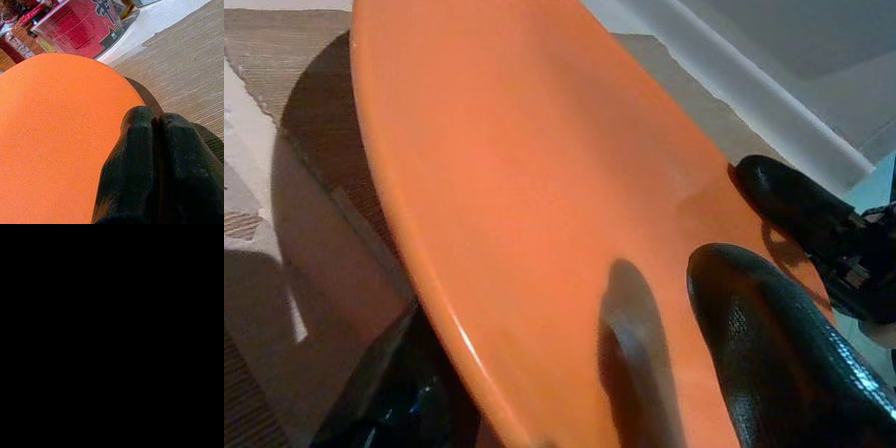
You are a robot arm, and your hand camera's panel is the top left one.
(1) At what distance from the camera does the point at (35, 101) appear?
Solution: 166 millimetres
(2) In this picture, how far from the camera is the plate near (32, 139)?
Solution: 146 millimetres
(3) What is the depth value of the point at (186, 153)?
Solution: 66 millimetres
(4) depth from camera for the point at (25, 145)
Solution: 146 millimetres
